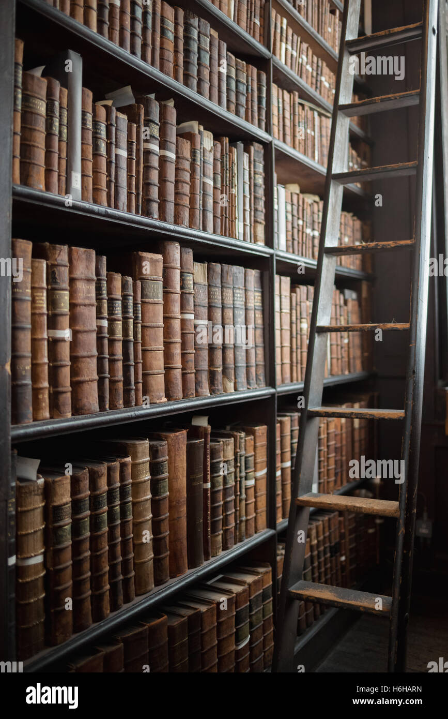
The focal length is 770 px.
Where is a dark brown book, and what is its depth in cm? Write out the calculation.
Pixel: (57, 327)
Endpoints: (53, 245), (62, 416)
Size in pixels = √((62 - 53)² + (416 - 245)²) = 171 px
Actual size ≈ 39.1 cm
Distance from the camera = focal length × actual size / size in pixels = 770 × 39.1 / 171 = 176.1 cm
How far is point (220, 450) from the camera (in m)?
2.314
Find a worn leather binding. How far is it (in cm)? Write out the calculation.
Pixel: (30, 567)
Endpoints: (27, 658), (30, 481)
Size in pixels = √((30 - 27)² + (658 - 481)²) = 177 px
Actual size ≈ 38.6 cm
Distance from the camera = focal length × actual size / size in pixels = 770 × 38.6 / 177 = 167.9 cm
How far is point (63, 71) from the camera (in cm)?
181.3
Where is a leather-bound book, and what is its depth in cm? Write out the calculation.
Pixel: (20, 335)
Endpoints: (20, 423), (22, 240)
Size in pixels = √((22 - 20)² + (423 - 240)²) = 183 px
Actual size ≈ 39.4 cm
Distance from the camera = focal length × actual size / size in pixels = 770 × 39.4 / 183 = 165.8 cm
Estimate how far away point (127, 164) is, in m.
1.982
